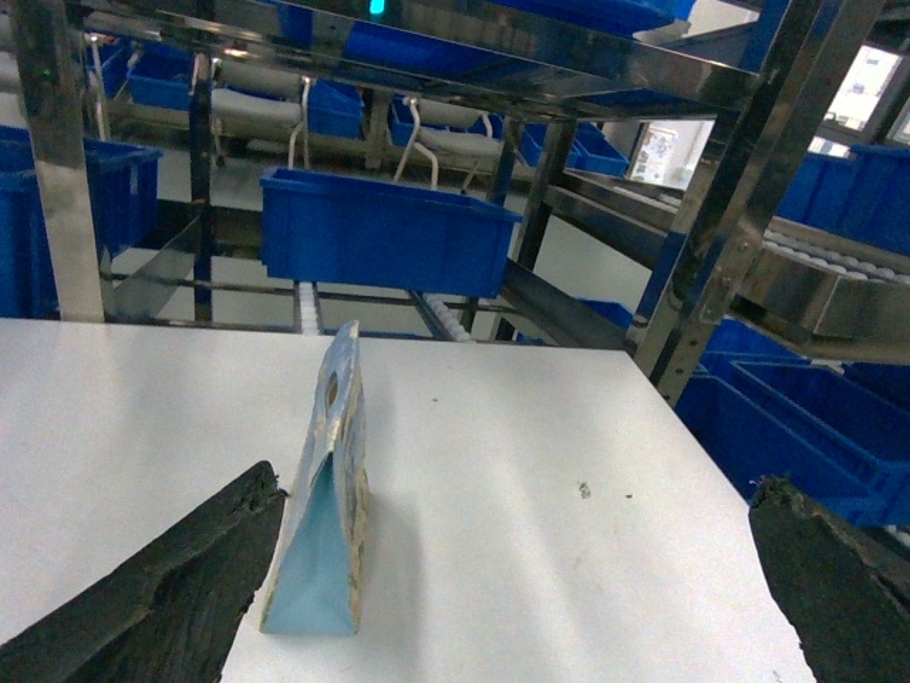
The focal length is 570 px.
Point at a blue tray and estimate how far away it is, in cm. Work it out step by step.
Pixel: (333, 228)
Edges: (264, 220), (505, 251)
Size in pixels = sqrt((505 - 264)^2 + (251 - 220)^2) = 243 px
True size: about 44.3 cm
Distance = focal length * true size / size in pixels = 570 * 44.3 / 243 = 103.9 cm
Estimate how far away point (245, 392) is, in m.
0.53
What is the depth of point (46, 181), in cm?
49.3
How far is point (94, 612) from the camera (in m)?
0.07
